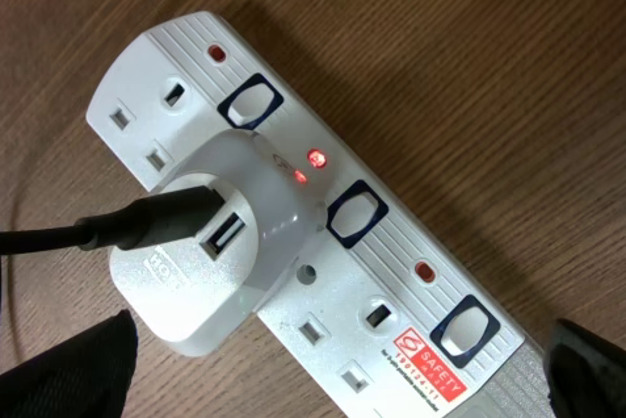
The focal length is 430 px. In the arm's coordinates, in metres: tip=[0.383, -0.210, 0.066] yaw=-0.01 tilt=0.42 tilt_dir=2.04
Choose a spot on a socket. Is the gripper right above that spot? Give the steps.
Socket: pixel (358, 250)
Where the gripper would land: (372, 276)
Gap right in the image: about -0.005 m
Gap up in the image: about 0.009 m
Image right, in the arm's axes = (cos(yaw), sin(yaw)) = (cos(-0.01), sin(-0.01)) = (1.000, -0.010)
Image up, in the arm's axes = (-sin(yaw), cos(yaw)) = (0.010, 1.000)
Move = gap right * image right + gap up * image up = -0.005 * (1.000, -0.010) + 0.009 * (0.010, 1.000) = (-0.005, 0.009) m
Target = tip + move = (0.383, -0.210) + (-0.005, 0.009) = (0.378, -0.201) m
Length of the move = sqrt((-0.005)^2 + 0.009^2) = 0.010 m
Lined up (within 0.02 m)? 0.010 < 0.02, so yes
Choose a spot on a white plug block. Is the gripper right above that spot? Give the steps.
White plug block: pixel (208, 270)
Where the gripper would land: (372, 276)
Gap right in the image: about -0.043 m
Gap up in the image: about 0.008 m
Image right, in the arm's axes = (cos(yaw), sin(yaw)) = (cos(-0.01), sin(-0.01)) = (1.000, -0.010)
Image up, in the arm's axes = (-sin(yaw), cos(yaw)) = (0.010, 1.000)
Move = gap right * image right + gap up * image up = -0.043 * (1.000, -0.010) + 0.008 * (0.010, 1.000) = (-0.043, 0.008) m
Target = tip + move = (0.383, -0.210) + (-0.043, 0.008) = (0.340, -0.202) m
Length of the move = sqrt((-0.043)^2 + 0.008^2) = 0.044 m
Lined up (within 0.02 m)? 0.044 >= 0.02, so no
